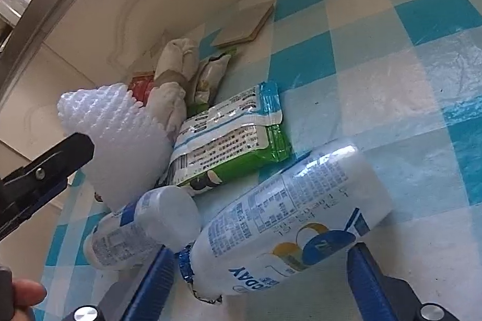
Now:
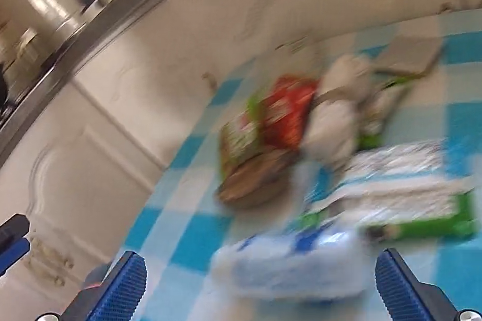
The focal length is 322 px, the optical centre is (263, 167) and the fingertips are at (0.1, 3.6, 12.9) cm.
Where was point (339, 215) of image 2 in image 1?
[173, 178]
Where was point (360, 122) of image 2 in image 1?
[186, 95]
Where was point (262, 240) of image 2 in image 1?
[108, 218]
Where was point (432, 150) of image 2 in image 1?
[243, 98]
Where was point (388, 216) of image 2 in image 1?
[205, 166]
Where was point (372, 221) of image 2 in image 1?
[193, 175]
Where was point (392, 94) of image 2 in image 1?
[222, 62]
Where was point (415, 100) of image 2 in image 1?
[245, 61]
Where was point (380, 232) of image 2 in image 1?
[204, 181]
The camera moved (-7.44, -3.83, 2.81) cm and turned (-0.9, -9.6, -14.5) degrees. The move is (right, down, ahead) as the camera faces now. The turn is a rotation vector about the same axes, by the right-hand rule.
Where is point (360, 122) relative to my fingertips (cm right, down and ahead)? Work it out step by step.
Same point in image 1: (186, 95)
Lens distortion: small
Without the rotation = (186, 95) rotated by (0.9, 9.6, 14.5) degrees = (261, 81)
Disparity in x = 261 - 360 = -99 px
Pixels from centre = 261 - 263 = -2 px
Depth = (focal length · move right - pixels from centre · move ahead) / disparity = (322 · (-7.44) - (-2) · 2.81) / (-99) = (-2395.68 - (-5.62)) / (-99) = -2390.06 / (-99) = 24.1 cm
Right of the camera ≈ 7.5 cm
Down from the camera ≈ -3.5 cm
Offset = (right, down, depth) - fingertips = (7.5, -3.5, 24.1) - (0.1, 3.6, 12.9) = (7.4, -7.1, 11.2) cm
Is that point where the fingertips would close? no
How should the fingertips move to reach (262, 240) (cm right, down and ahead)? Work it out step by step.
Same point in image 1: (108, 218)
Lens distortion: too large to triangulate
Estimated depth ≈ 18.7 cm
Right of the camera = (x - centre x) · depth / focal length = (262 - 263) · 18.7 / 322 = -0.1 cm
Down from the camera = (y - centre y) · depth / focal length = (240 - 167) · 18.7 / 322 = 4.2 cm
Offset = (right, down, depth) - fingertips = (-0.1, 4.2, 18.7) - (0.1, 3.6, 12.9) = (-0.2, 0.6, 5.8) cm
Is that point where the fingertips would close? no
